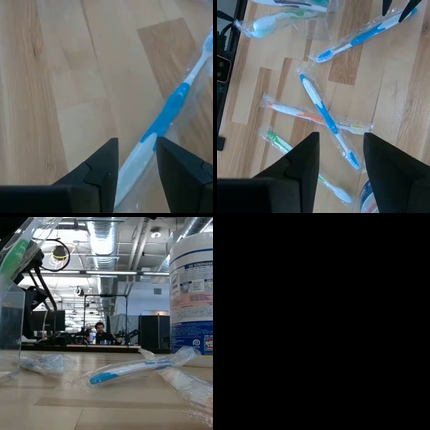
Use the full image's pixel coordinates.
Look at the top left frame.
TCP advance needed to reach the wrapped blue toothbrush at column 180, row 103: 45 millimetres
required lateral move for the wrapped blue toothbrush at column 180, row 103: right
